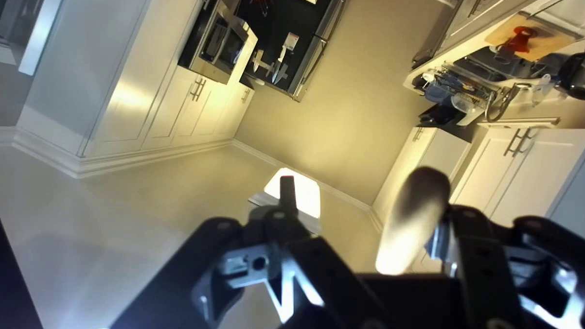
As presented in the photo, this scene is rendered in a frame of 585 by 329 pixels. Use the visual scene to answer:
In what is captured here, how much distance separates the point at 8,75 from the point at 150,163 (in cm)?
91.7

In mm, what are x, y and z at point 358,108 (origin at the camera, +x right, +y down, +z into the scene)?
(785, -677, 4277)

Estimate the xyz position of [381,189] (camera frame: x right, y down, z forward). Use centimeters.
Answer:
(108.0, 30.8, 436.9)

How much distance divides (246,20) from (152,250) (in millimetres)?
2649

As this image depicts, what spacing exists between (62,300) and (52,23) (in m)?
0.788

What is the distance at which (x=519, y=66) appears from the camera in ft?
9.022

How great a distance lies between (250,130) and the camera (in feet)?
14.187

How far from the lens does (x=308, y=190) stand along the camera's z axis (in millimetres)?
3536

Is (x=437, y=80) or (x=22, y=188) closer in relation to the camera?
(x=22, y=188)

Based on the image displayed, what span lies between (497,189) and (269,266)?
2.279m

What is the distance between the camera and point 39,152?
150.3 cm

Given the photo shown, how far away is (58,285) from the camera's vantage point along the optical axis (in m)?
0.936

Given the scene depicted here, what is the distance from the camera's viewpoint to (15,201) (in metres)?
1.158

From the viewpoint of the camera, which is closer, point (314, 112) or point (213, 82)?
point (213, 82)

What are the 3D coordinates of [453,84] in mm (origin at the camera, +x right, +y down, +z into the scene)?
(1497, -748, 3338)

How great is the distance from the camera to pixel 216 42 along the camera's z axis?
2136mm

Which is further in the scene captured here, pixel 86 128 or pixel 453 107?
pixel 453 107

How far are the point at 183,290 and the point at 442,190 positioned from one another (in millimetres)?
100

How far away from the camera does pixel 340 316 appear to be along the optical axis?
0.072 m

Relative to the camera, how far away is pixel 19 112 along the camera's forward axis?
147.8 centimetres

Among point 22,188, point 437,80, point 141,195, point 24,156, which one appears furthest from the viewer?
point 437,80

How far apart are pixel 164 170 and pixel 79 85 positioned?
80.7cm

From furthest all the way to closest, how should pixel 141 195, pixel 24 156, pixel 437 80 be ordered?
1. pixel 437 80
2. pixel 141 195
3. pixel 24 156
